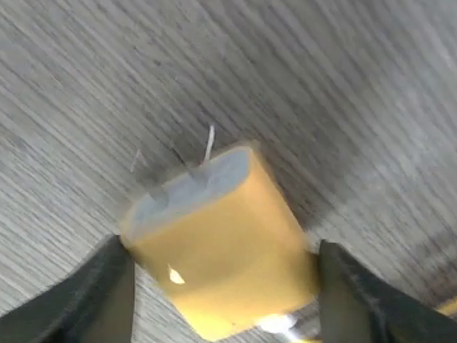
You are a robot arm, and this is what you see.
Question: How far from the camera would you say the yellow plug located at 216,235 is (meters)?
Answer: 0.130 m

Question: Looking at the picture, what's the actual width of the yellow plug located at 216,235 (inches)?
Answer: 1.6 in

